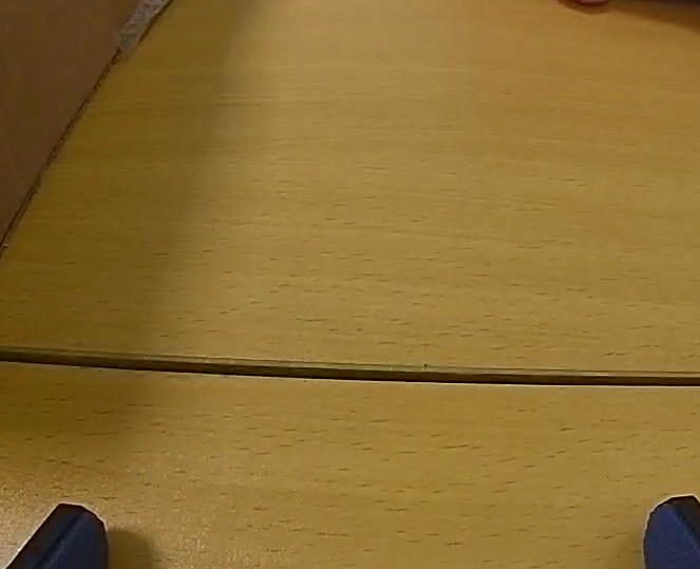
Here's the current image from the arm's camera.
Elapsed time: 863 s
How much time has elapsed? 863 seconds
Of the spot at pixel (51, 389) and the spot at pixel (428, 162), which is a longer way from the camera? spot at pixel (428, 162)
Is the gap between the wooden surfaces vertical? No, the gap runs roughly horizontally across the view.
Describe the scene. The view looks down at a light wood-grain surface crossed by a narrow dark gap. A brown cardboard-like panel is at the upper left, and a small bit of something pinkish shows at the top right edge. Two dark blue gripper tips poke in at the bottom corners.
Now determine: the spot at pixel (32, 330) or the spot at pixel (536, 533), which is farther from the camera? spot at pixel (32, 330)
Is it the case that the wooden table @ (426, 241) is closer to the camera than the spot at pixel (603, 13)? yes
